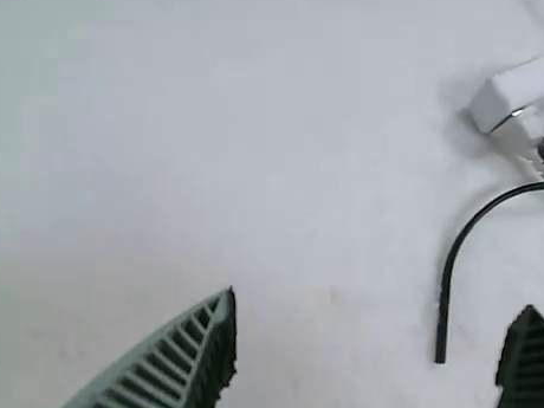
**Question:** Report the depth value at the white table at (x=125, y=103). Answer in cm. Reply in plain English.
**Answer:** The white table at (x=125, y=103) sits 28.5 centimetres from the camera.

**Question:** What is the depth value of the surface at (x=489, y=19) (cm)? Reply in plain English.
**Answer:** The camera depth at the surface at (x=489, y=19) is 31.1 centimetres.

**Question:** Could you figure out which of the surface at (x=516, y=38) and the surface at (x=355, y=363) is farther away? Reply in plain English.
**Answer:** Checking the surface at (x=516, y=38) against the surface at (x=355, y=363), the farther from the camera turns out to be the surface at (x=516, y=38).

**Question:** How far from the camera would you say the surface at (x=440, y=172) is (cm)? Reply in plain English.
**Answer:** The surface at (x=440, y=172) has a depth from the camera of 27.3 centimetres.

**Question:** How far does the surface at (x=476, y=162) lie from the point of view of this shot (cm)? Reply in plain English.
**Answer:** Seen from the camera, the surface at (x=476, y=162) lies at a depth of 27.6 centimetres.

**Question:** I'd like the distance from the camera to the surface at (x=280, y=354). Answer in cm. Reply in plain English.
**Answer:** From where the picture was taken, the surface at (x=280, y=354) is about 23.7 centimetres away.

**Question:** what is distance of the surface at (x=403, y=174) to the camera
Answer in cm. Reply in plain English.
**Answer:** The range from the camera to the surface at (x=403, y=174) is 27.2 centimetres.

**Question:** How far would I have to move to get from the surface at (x=403, y=174) to the white table at (x=125, y=103) in a straight line (cm)? Reply in plain English.
**Answer:** Measured point to point, the surface at (x=403, y=174) and the white table at (x=125, y=103) are 15.0 centimetres apart.

